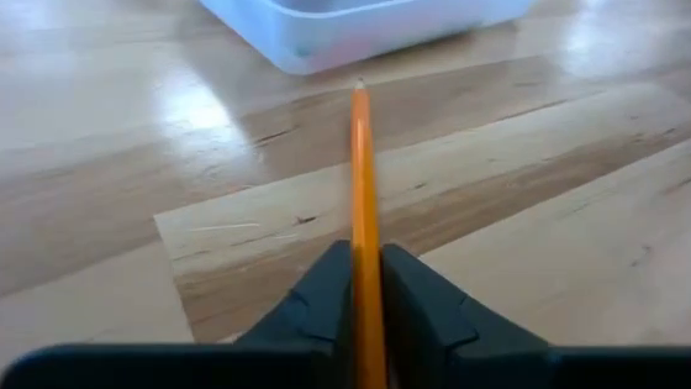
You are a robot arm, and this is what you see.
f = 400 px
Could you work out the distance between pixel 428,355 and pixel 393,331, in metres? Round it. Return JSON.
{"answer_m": 0.02}
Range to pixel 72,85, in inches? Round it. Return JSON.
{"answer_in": 6}
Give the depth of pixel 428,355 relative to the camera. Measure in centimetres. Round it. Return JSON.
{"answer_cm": 7}
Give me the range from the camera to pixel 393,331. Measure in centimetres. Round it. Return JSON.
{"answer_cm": 9}
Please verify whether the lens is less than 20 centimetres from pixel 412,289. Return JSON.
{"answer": true}
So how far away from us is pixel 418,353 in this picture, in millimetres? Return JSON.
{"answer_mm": 74}
